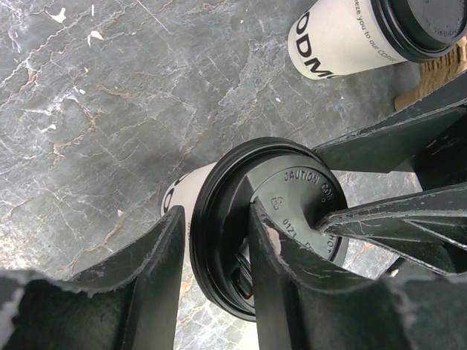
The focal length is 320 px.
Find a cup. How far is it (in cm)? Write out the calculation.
Location: (361, 32)
Edges: (288, 36), (462, 36)
Span in the image = 462 - 288 = 174 px
Real span ≈ 12.9 cm
Depth = focal length * real span / span in the image = 320 * 12.9 / 174 = 23.7 cm
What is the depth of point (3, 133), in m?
0.203
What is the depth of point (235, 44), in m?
0.274
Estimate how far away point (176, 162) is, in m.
0.252
